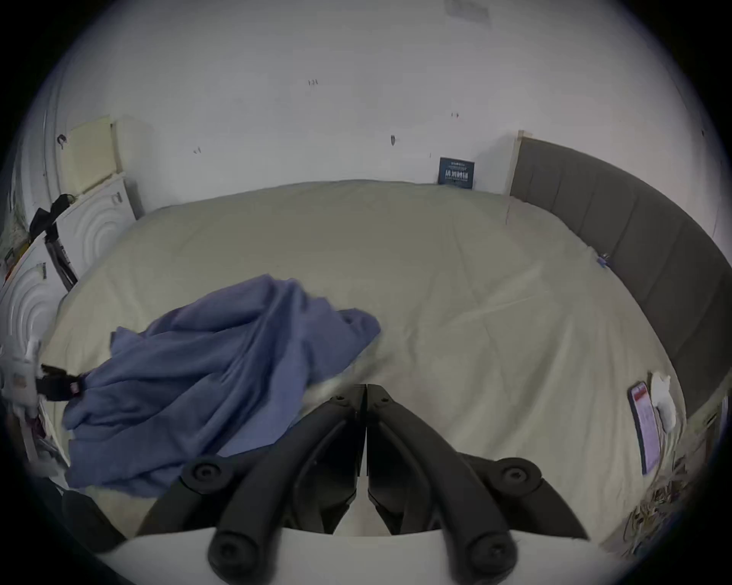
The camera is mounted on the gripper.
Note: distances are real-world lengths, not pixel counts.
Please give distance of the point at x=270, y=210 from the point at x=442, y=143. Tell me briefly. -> It's about 0.770 m.
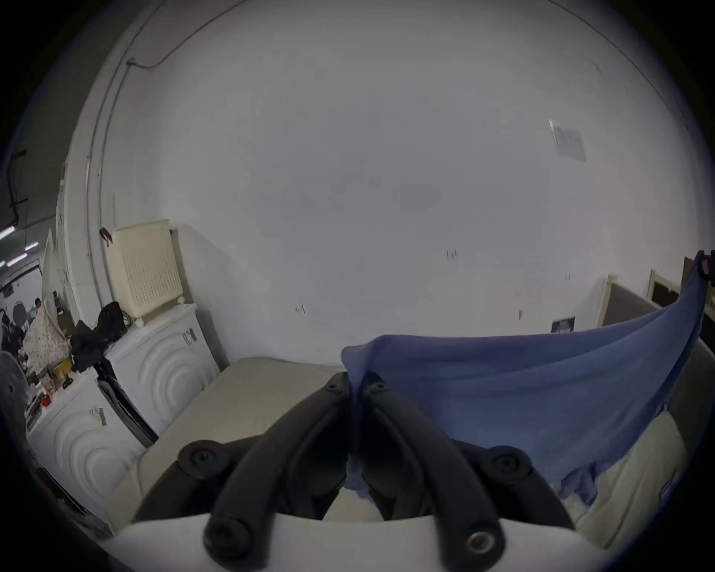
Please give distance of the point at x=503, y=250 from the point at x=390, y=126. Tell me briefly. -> It's about 0.623 m.
